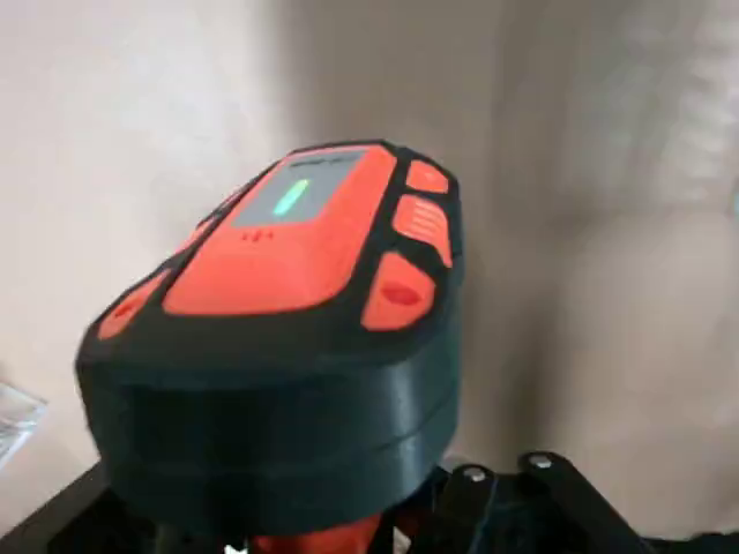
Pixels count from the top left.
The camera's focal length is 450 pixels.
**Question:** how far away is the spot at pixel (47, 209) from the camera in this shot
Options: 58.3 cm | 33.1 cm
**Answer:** 33.1 cm

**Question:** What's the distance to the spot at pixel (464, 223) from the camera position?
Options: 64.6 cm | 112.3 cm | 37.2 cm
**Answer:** 37.2 cm

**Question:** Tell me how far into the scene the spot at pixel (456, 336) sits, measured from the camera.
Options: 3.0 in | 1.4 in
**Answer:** 3.0 in

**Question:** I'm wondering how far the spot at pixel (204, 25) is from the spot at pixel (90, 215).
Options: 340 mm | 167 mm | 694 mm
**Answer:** 167 mm

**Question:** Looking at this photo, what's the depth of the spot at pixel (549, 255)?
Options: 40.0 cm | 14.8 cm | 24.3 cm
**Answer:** 40.0 cm

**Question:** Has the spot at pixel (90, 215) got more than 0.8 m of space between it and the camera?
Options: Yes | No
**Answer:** No

